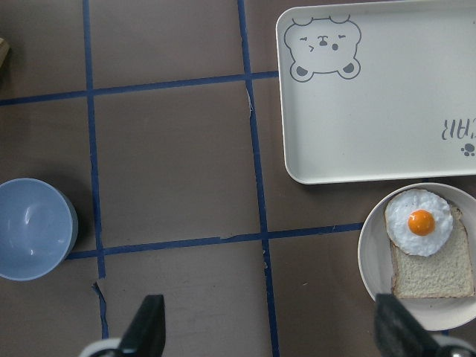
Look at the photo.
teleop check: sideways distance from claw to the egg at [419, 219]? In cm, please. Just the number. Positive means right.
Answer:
22.7
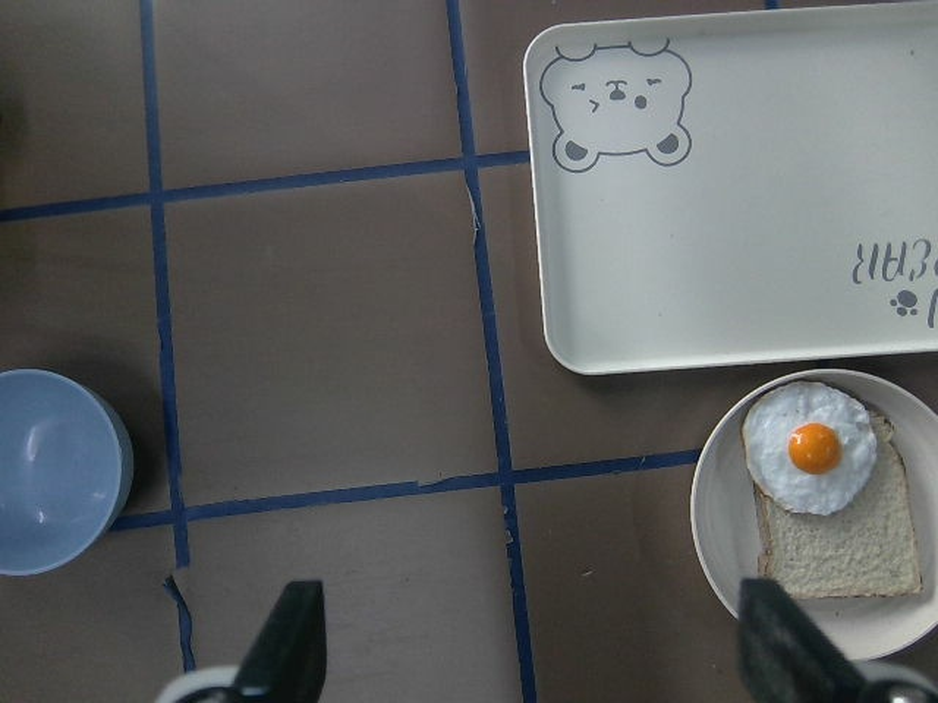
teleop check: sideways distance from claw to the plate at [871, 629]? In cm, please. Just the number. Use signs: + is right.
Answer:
26.4
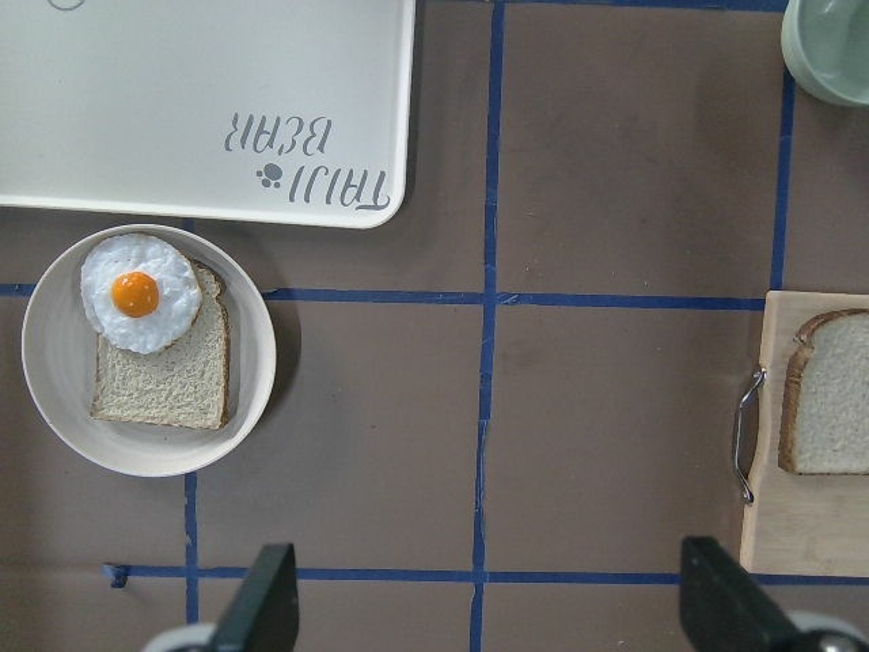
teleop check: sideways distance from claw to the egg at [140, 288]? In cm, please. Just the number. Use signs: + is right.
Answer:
-23.8
